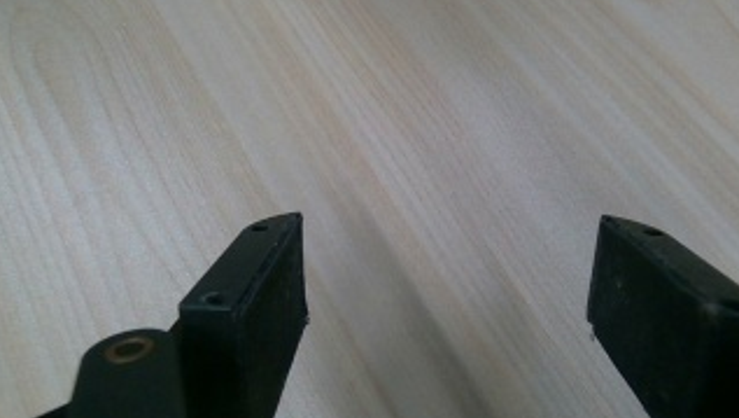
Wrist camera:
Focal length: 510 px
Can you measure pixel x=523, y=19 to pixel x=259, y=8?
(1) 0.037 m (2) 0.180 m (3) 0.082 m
(3)

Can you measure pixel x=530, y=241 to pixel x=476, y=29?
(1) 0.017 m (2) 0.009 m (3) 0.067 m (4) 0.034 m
(3)

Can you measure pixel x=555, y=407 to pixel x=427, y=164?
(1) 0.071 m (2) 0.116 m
(1)

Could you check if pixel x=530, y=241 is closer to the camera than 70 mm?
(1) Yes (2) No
(2)

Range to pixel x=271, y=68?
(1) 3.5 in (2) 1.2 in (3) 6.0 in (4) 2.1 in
(3)

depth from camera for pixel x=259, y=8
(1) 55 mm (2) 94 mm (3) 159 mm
(3)

